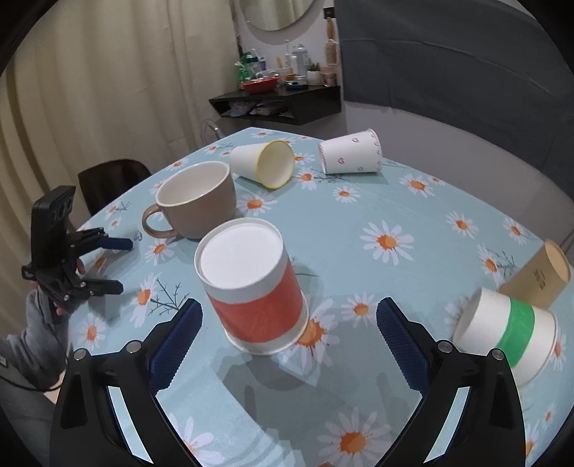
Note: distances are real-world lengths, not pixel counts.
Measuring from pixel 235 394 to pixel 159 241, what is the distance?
9.00 inches

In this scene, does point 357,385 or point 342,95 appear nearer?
point 357,385

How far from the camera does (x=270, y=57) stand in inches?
34.82

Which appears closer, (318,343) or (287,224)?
(318,343)

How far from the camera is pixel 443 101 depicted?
1.734 feet

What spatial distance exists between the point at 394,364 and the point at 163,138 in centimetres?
131.5

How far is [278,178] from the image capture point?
329mm

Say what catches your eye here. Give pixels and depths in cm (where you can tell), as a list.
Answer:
- daisy tablecloth (394, 201): 28.2 cm
- dark shelf (276, 101)
- orange band (260, 315)

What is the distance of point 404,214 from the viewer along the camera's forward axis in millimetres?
262

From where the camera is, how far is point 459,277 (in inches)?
7.23

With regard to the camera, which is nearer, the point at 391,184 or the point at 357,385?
the point at 357,385

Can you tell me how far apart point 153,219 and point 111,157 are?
3.159 feet

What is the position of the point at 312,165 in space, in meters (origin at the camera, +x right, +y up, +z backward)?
(0.046, 0.129, -0.374)

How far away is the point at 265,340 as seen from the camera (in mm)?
147

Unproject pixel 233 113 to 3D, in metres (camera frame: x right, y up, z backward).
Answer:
(-0.289, 0.678, -1.037)

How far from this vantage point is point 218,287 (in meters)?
0.107

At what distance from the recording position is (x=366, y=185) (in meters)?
0.315

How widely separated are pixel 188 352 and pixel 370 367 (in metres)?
0.155
